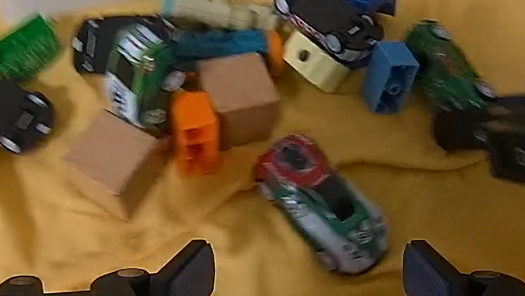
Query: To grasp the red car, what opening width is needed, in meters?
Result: 0.028
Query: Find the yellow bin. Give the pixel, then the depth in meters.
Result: not in view
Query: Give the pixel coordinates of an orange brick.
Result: (197, 133)
